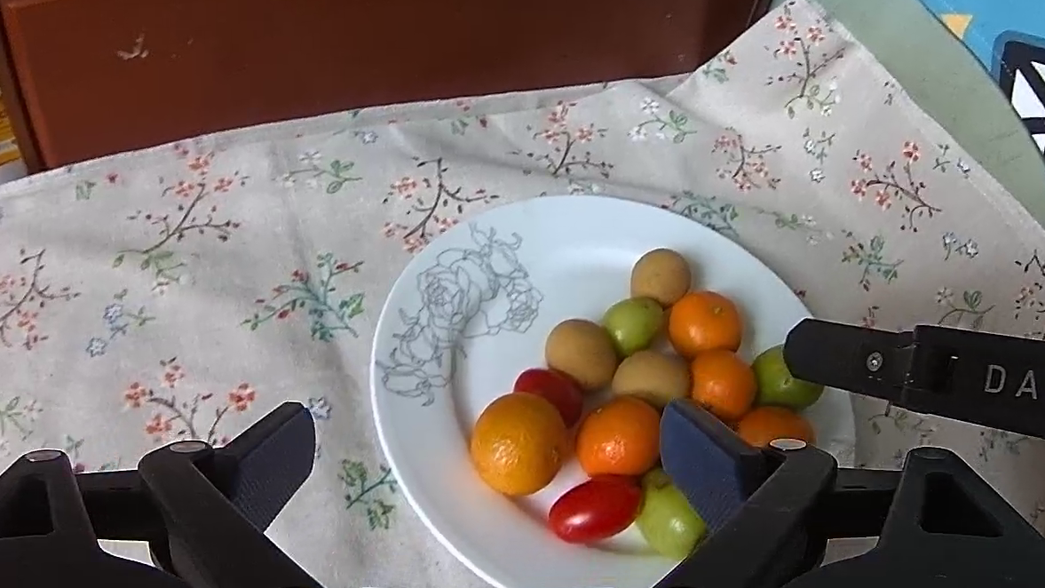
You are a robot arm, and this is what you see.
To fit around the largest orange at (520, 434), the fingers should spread 32 mm.
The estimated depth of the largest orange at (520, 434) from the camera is 212 mm.
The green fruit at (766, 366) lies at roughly 256 mm from the camera.
